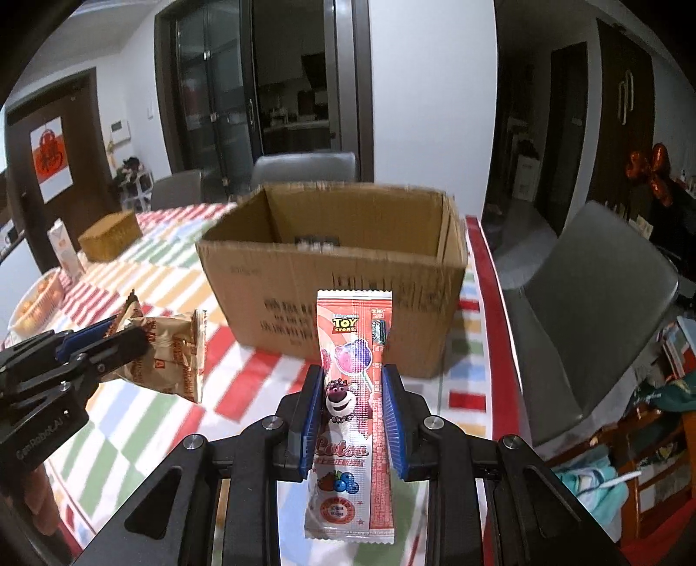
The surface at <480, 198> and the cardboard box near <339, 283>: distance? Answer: 132.0cm
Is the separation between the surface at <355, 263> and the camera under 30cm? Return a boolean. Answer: true
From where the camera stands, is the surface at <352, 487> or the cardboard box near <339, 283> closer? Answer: the surface at <352, 487>
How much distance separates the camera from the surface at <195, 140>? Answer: 147.9cm
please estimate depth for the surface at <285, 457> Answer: 6.6cm
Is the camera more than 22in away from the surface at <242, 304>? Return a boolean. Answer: false
